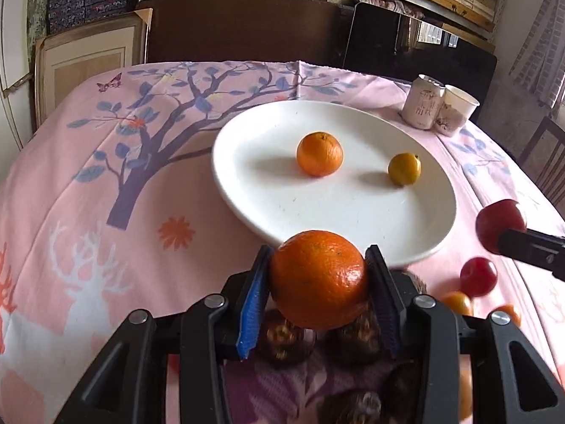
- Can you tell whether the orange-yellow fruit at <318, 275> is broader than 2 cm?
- Yes.
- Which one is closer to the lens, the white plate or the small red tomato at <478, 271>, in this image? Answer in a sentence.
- The small red tomato is closer to the camera.
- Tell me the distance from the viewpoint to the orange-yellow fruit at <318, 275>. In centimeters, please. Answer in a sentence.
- That's 9.5 cm.
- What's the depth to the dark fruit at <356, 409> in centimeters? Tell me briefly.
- Estimated at 10.7 cm.
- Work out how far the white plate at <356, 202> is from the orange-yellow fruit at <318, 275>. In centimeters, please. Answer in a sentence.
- My estimate is 16.8 cm.
